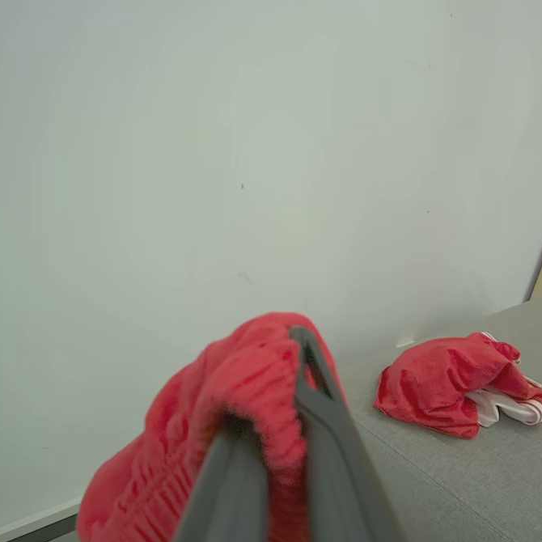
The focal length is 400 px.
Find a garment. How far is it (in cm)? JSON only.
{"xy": [449, 369], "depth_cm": 50.8}
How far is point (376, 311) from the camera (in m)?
1.020
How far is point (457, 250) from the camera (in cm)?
114.4
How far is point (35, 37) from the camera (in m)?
0.426
